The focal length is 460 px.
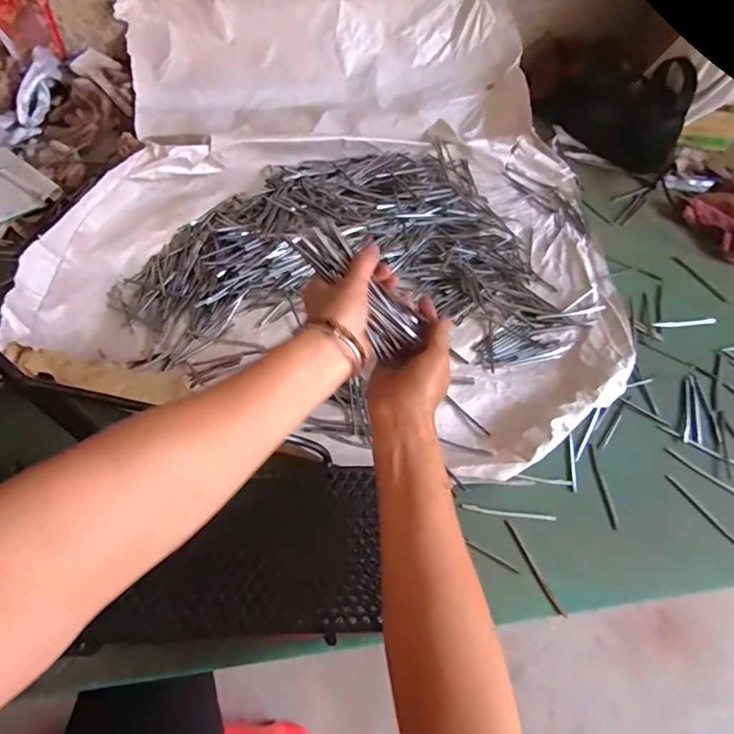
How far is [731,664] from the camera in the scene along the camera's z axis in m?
1.01

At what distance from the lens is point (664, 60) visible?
837mm

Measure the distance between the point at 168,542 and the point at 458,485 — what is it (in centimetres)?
32.4

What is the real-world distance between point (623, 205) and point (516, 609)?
71.2cm

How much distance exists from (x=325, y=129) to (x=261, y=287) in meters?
0.40

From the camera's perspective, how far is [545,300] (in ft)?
2.26

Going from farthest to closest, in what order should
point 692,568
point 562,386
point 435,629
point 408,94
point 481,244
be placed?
point 408,94
point 481,244
point 562,386
point 692,568
point 435,629

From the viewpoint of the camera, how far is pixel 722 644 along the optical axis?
104.0cm

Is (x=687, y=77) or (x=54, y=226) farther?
(x=687, y=77)

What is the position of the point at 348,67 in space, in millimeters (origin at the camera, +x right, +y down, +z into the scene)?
(-40, -624, 965)

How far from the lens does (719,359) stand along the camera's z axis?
25.87 inches

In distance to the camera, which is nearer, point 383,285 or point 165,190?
point 383,285

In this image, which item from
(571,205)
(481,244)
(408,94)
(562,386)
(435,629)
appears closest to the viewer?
(435,629)

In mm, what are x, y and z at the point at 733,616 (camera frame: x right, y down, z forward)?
(848, 576, 1071)

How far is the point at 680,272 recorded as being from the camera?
759 mm

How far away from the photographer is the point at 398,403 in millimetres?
383

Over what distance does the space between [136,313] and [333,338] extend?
1.354 ft

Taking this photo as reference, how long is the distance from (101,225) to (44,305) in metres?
0.16

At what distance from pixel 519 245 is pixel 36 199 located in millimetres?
779

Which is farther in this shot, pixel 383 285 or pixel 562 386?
pixel 562 386

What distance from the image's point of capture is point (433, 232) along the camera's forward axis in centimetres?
73.6

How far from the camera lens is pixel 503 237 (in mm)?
740

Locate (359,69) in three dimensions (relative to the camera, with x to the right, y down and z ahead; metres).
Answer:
(-0.016, -0.624, 0.971)
